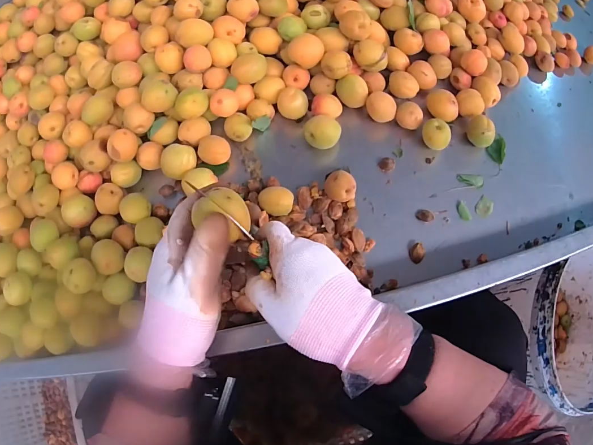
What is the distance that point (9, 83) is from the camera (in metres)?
0.409

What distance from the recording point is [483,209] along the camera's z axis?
0.422 meters

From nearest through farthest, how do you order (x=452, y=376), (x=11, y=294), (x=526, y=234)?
(x=452, y=376) < (x=11, y=294) < (x=526, y=234)

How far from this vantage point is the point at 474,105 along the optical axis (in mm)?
433

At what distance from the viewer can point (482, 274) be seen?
349 millimetres

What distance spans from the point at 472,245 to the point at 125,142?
18.10 inches

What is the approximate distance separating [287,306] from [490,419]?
197 mm

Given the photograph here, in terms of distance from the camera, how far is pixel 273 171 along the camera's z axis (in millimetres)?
446

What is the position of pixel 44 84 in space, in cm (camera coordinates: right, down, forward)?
(-40.5, -25.3, 44.1)

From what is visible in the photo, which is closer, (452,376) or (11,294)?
(452,376)

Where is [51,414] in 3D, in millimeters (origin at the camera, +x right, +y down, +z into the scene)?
(-648, 520, 663)

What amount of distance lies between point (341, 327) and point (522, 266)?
26.6 cm

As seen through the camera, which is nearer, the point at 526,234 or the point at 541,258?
the point at 541,258

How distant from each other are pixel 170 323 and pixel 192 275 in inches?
1.55

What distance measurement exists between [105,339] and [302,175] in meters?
0.322

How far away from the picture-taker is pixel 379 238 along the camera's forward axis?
412 millimetres

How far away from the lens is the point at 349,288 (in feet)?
0.827

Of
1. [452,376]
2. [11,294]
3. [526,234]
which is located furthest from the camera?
[526,234]

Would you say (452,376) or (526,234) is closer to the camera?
(452,376)

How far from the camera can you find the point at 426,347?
0.805 ft

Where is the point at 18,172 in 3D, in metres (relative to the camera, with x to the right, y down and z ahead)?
(-0.411, -0.092, 0.399)

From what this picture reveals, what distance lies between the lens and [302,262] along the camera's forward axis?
0.248 meters

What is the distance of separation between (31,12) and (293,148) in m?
0.502
